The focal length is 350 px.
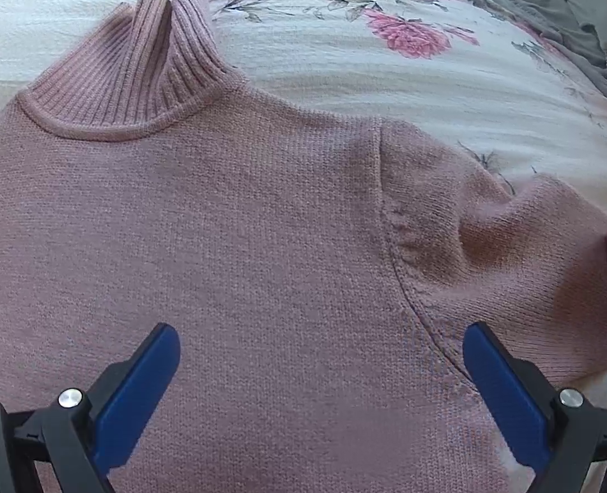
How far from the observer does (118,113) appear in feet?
0.60

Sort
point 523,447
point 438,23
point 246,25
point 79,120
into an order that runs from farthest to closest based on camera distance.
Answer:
point 438,23, point 246,25, point 79,120, point 523,447

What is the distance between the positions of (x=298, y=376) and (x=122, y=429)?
3.45 inches

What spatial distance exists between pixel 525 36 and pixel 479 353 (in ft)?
1.53

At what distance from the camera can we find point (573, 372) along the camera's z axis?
0.16m

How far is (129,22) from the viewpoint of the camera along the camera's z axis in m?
0.21

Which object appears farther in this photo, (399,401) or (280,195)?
(280,195)

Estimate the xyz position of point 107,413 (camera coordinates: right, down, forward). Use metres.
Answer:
(-0.047, 0.040, 0.065)

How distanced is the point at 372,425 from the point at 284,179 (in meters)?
0.13

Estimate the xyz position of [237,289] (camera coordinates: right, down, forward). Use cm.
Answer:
(-3.1, 2.0, 15.6)

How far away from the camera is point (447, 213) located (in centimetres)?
17.8

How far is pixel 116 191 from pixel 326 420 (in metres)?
0.16

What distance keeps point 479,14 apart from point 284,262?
43.8cm

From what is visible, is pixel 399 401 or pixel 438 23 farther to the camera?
pixel 438 23

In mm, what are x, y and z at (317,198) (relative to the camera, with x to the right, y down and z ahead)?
(7, -25, 178)

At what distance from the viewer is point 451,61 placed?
24.2 cm

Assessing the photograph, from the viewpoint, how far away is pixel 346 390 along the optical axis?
0.14m

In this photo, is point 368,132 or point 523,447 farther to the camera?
point 368,132

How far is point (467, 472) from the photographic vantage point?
13.0cm

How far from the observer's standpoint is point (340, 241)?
17.1 centimetres

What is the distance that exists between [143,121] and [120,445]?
17.4 centimetres

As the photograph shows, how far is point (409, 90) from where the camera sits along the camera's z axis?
21.9cm

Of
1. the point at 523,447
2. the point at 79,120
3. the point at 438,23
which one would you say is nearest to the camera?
the point at 523,447
